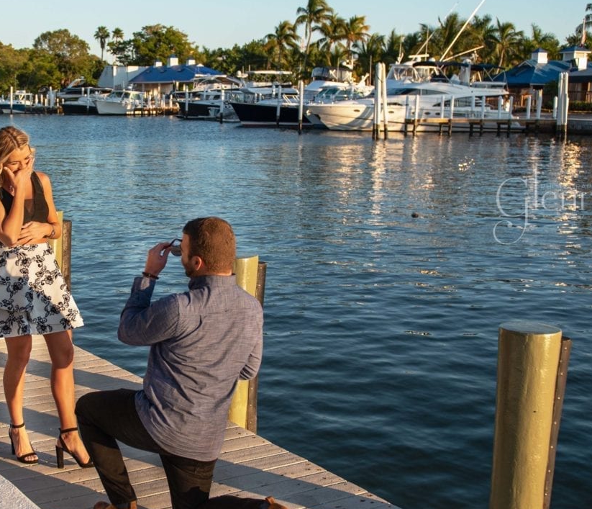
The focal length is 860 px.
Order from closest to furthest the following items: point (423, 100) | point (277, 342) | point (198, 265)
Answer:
point (198, 265)
point (277, 342)
point (423, 100)

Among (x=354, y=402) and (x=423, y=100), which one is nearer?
(x=354, y=402)

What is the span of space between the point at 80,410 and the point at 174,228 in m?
15.5

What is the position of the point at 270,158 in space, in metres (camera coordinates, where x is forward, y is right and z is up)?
(40.79, -1.23, 4.53)

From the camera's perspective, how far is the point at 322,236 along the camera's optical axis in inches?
729

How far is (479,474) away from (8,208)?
14.4ft

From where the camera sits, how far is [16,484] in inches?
180

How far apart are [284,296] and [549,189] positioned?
17950 mm

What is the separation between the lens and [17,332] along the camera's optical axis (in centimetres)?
473

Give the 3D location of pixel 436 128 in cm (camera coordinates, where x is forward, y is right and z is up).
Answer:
(6118, 995, 893)

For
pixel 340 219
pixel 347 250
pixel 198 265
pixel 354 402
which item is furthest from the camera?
pixel 340 219

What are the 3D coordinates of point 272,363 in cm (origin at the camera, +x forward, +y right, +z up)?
(978, -26, -124)

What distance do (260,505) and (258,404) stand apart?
4.84 meters

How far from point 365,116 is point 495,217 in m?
40.7

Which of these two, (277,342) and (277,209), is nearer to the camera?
(277,342)

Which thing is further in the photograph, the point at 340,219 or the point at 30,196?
the point at 340,219

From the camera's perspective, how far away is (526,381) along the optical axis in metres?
3.96

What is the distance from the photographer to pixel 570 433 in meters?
7.90

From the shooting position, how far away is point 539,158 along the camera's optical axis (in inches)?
1634

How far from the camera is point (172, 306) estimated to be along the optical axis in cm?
359

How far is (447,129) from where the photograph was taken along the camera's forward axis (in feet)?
201

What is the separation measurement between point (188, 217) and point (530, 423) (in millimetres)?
17794

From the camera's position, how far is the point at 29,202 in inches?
186
